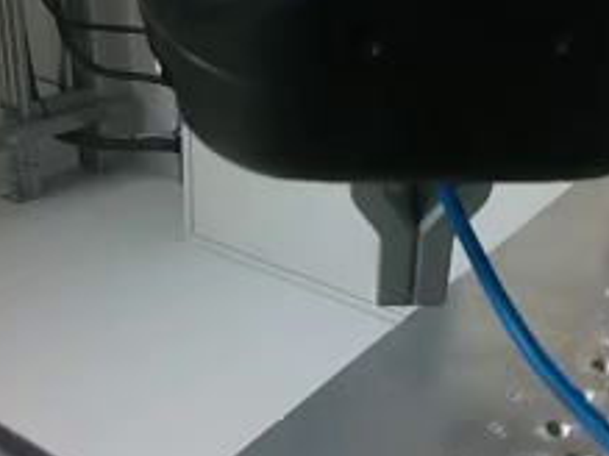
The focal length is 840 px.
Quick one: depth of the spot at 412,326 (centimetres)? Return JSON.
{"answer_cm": 27.3}
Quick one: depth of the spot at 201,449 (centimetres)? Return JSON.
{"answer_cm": 120.4}
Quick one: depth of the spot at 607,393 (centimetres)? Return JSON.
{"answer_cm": 24.6}
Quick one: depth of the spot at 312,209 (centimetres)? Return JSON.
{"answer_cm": 155.2}
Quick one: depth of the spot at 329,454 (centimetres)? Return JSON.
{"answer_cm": 21.5}
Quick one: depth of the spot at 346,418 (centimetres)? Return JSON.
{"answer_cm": 22.8}
